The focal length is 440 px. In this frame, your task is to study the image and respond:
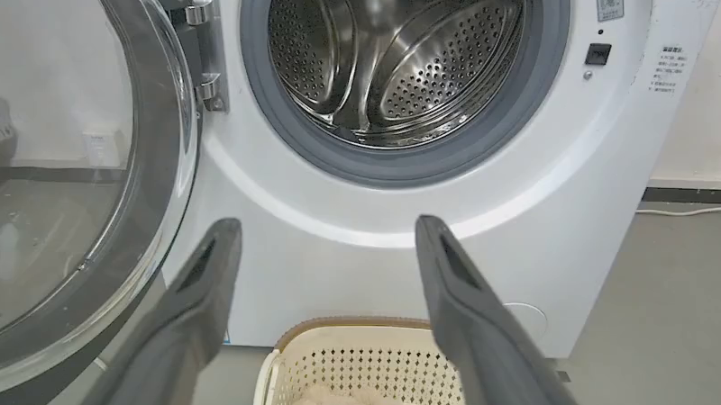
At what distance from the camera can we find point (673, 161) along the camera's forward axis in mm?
1112

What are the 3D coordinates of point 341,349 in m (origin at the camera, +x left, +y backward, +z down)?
(0.027, -0.584, 0.197)

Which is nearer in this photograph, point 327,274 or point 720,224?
point 327,274

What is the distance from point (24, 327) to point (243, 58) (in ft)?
1.052

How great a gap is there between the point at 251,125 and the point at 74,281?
0.250 m

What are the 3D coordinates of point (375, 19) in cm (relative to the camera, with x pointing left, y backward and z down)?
(-2.5, -80.0, -33.2)

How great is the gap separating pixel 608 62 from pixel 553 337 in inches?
15.79

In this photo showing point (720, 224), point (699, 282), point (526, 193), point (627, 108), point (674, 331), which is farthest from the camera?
point (720, 224)

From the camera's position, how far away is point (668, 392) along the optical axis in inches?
26.88

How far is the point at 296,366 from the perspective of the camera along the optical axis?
22.01 inches

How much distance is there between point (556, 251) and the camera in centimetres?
57.8

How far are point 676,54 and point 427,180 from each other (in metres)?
0.285

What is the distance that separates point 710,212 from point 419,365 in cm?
99.6

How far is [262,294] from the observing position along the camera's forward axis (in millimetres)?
617

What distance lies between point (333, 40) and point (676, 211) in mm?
965

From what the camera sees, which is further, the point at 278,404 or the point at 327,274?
the point at 327,274

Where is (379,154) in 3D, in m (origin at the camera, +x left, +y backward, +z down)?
(-0.023, -0.557, -0.060)

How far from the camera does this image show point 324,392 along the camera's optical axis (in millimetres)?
575

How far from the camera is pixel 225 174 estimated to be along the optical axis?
1.706 ft

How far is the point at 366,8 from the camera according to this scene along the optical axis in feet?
2.593

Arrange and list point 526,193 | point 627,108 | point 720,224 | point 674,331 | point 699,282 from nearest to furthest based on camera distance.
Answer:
point 627,108 → point 526,193 → point 674,331 → point 699,282 → point 720,224

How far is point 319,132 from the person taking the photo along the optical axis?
20.68 inches

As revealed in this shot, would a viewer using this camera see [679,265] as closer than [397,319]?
No
